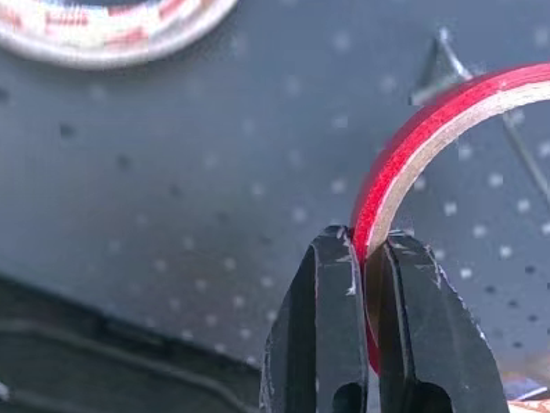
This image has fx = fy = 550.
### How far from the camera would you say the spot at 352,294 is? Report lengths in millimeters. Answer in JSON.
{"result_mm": 96}

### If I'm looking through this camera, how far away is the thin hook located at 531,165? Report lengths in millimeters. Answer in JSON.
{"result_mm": 236}

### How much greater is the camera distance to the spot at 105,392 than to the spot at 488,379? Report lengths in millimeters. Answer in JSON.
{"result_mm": 204}

